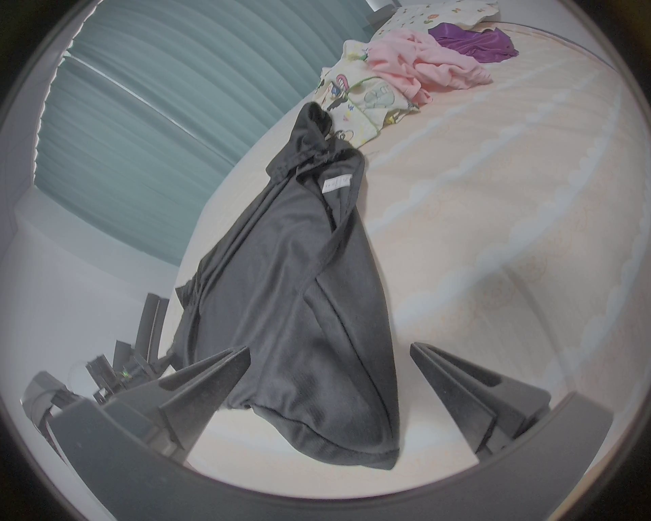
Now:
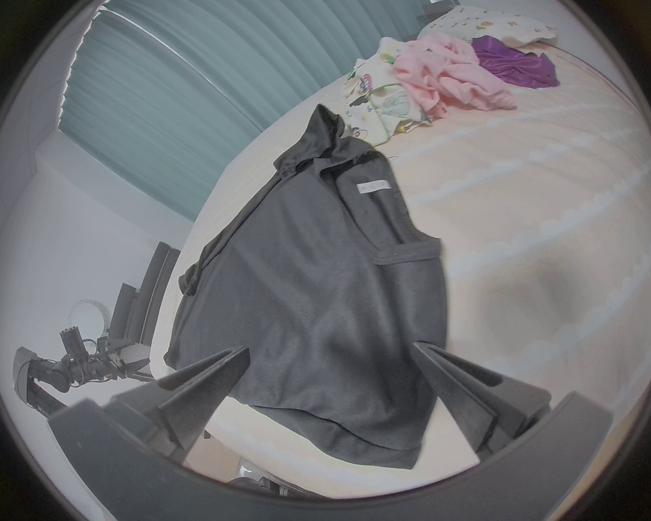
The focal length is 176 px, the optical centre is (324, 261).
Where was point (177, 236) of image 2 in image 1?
[165, 284]
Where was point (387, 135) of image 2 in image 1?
[375, 129]
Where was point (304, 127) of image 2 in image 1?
[278, 148]
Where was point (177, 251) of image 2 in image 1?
[166, 300]
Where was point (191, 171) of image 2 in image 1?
[169, 217]
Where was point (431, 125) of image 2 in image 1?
[419, 111]
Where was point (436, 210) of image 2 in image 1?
[465, 186]
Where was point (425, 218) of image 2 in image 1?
[458, 198]
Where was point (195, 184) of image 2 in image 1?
[175, 229]
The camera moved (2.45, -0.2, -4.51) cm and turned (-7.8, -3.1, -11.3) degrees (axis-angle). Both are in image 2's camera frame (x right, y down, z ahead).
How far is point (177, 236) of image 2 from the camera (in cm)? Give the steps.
Same point in image 1: (165, 284)
Lens distortion: too large to triangulate
Estimated depth ≈ 184.7 cm
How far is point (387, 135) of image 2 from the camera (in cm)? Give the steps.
Same point in image 1: (375, 129)
Lens distortion: too large to triangulate
Estimated depth ≈ 20.9 cm
